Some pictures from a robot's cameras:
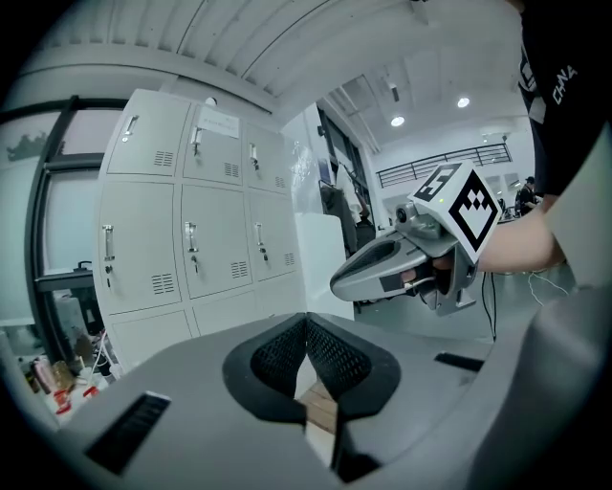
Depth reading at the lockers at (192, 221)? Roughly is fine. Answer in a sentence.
Relative to the camera, the lockers at (192, 221) sit at a depth of 0.5 m.

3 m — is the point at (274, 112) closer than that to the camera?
yes

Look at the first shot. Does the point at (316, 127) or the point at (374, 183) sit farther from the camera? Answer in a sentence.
Between the point at (374, 183) and the point at (316, 127), the one that lies farther from the camera is the point at (374, 183).

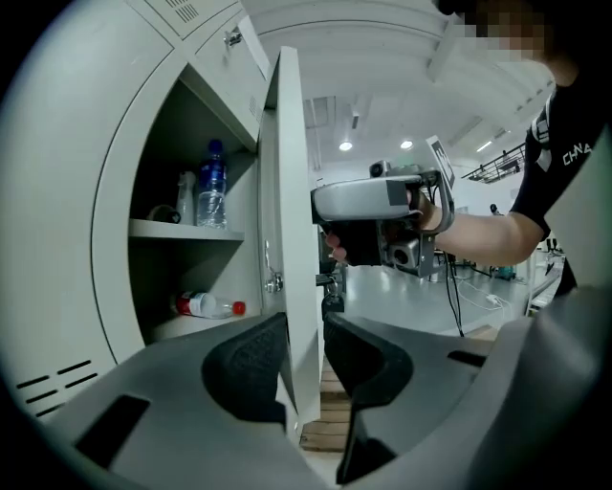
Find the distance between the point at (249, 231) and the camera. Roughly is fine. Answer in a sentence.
From the viewpoint of this photo, the point at (249, 231) is 0.4 m away.

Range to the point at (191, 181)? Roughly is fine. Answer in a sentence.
The point at (191, 181) lies at roughly 0.3 m from the camera.

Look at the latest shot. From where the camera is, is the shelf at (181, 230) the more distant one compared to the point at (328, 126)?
no

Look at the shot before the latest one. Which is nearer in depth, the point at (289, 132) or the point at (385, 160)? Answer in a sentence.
Measured from the camera, the closer of the point at (289, 132) and the point at (385, 160) is the point at (289, 132).

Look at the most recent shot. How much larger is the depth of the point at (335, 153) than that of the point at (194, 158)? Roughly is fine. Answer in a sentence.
The front-to-back separation from the point at (194, 158) back to the point at (335, 153) is 5.2 m.

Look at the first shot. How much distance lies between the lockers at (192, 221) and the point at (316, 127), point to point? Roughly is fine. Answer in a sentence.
Taking depth into account, the lockers at (192, 221) and the point at (316, 127) are 2.8 m apart.

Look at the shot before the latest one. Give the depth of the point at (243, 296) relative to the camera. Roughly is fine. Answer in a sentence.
The distance from the camera to the point at (243, 296) is 0.6 m.

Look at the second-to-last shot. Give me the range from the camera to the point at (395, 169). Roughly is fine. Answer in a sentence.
Along the camera's viewing axis, the point at (395, 169) is 5.4 m out.

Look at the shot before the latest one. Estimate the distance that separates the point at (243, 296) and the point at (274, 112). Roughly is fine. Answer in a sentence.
The actual distance between the point at (243, 296) and the point at (274, 112) is close to 2.1 m.

